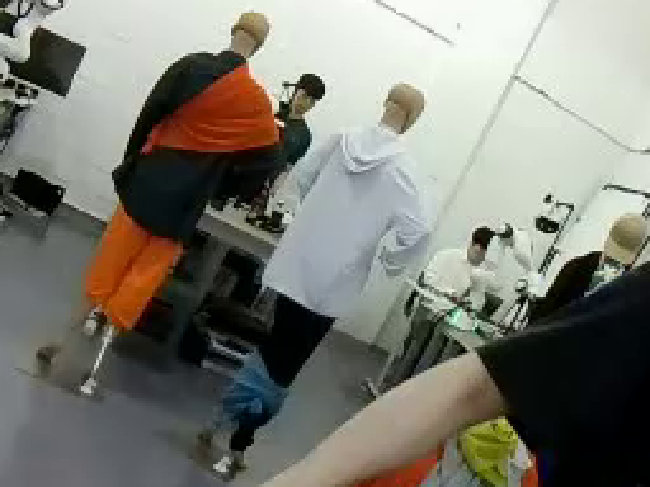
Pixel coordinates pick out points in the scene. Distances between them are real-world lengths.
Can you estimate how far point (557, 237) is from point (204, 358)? 267.7cm.
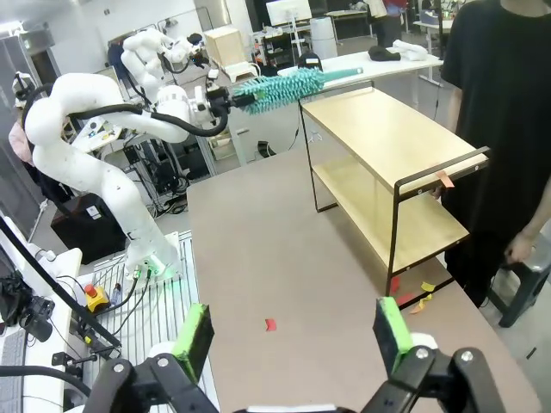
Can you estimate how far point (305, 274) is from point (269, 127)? 273.6cm.
